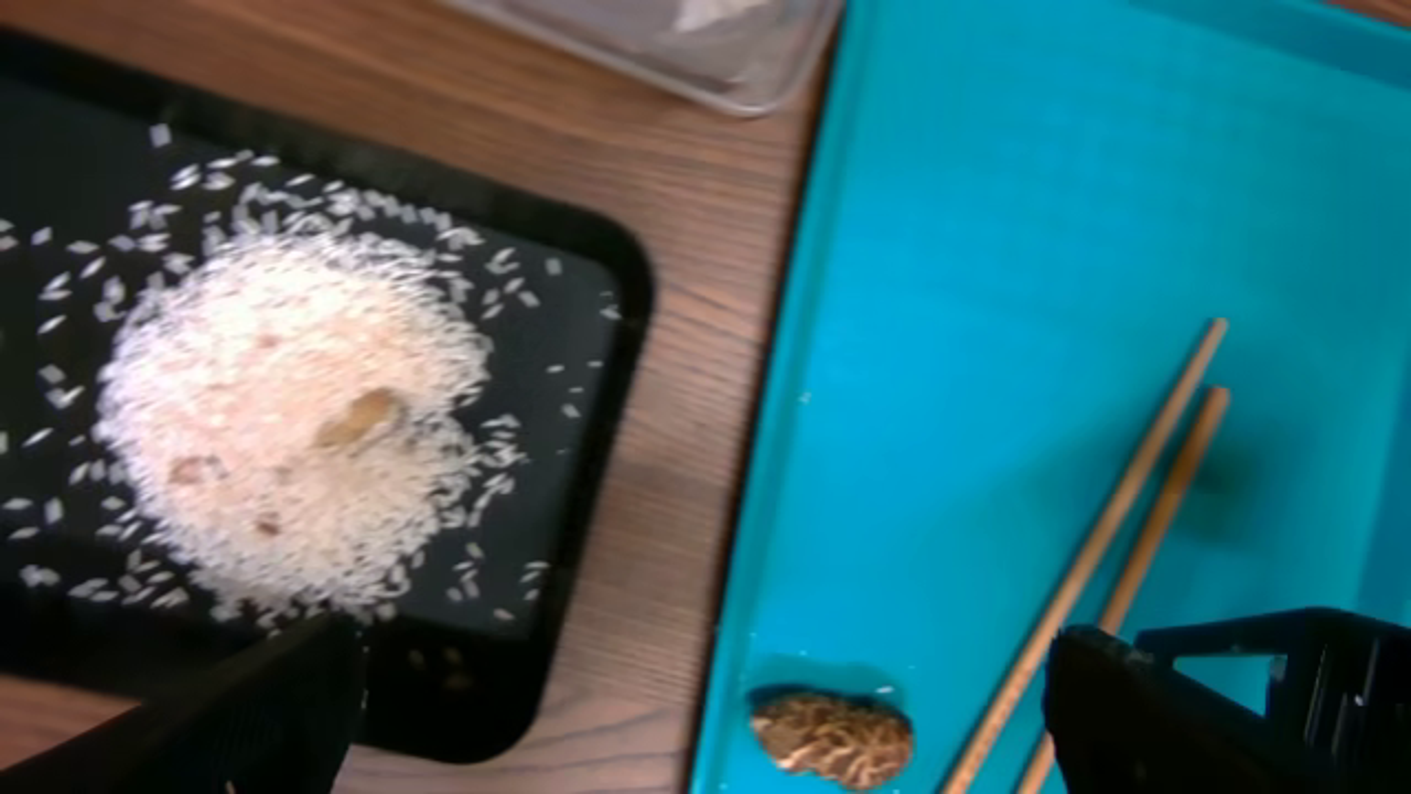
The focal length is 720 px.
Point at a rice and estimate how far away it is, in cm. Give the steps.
Pixel: (305, 327)
Opposite edges: (267, 611), (309, 234)
Apparent span = √((309 - 267)² + (611 - 234)²) = 379 px
Physical span ≈ 13.6 cm
Depth = focal length × physical span / apparent span = 720 × 13.6 / 379 = 25.8 cm
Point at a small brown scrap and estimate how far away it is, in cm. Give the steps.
Pixel: (834, 737)
Opposite edges: (753, 728), (911, 754)
Apparent span = √((911 - 753)² + (754 - 728)²) = 160 px
Physical span ≈ 6.2 cm
Depth = focal length × physical span / apparent span = 720 × 6.2 / 160 = 27.9 cm
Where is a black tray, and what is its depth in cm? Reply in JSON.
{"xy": [91, 113], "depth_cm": 24.1}
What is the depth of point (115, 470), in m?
0.246
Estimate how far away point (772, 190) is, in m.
0.279
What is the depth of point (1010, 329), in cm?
29.1
